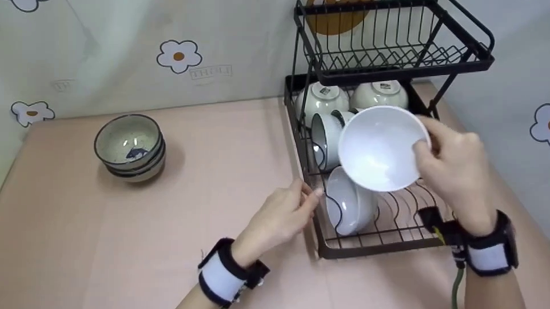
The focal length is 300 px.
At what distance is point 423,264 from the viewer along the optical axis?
51.9 centimetres

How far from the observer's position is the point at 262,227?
0.39 m

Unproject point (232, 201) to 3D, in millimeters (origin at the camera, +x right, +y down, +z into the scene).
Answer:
(-81, 88, 572)

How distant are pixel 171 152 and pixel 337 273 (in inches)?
15.98

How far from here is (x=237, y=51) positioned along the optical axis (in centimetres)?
60.4

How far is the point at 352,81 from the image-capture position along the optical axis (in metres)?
0.42

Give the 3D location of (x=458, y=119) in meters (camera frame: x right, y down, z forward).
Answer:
(0.429, -0.083, 0.718)

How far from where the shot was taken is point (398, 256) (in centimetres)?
52.7

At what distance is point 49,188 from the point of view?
0.58m

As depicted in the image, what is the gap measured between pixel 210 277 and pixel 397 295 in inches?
11.86

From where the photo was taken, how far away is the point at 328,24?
0.53m

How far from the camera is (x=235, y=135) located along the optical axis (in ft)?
2.20

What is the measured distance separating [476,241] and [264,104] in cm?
50.5

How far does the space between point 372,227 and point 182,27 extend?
48.9 centimetres

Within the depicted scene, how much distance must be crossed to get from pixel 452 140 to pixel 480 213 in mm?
83

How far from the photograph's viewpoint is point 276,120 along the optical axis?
0.70 metres

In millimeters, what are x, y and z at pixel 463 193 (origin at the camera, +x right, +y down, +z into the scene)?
(206, 41, 341)
